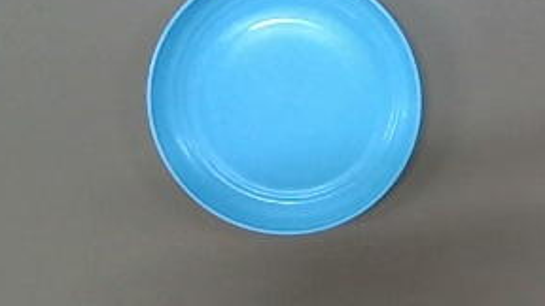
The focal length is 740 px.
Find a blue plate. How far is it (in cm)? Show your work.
Position in the image: (282, 85)
Edges: (148, 99), (421, 99)
Size in the image = 421 - 148 = 273 px
Real size ≈ 19.7 cm
Depth = focal length * real size / size in the image = 740 * 19.7 / 273 = 53.4 cm
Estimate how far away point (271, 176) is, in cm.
55.3
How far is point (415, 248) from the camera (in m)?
0.567
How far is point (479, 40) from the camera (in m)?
0.543
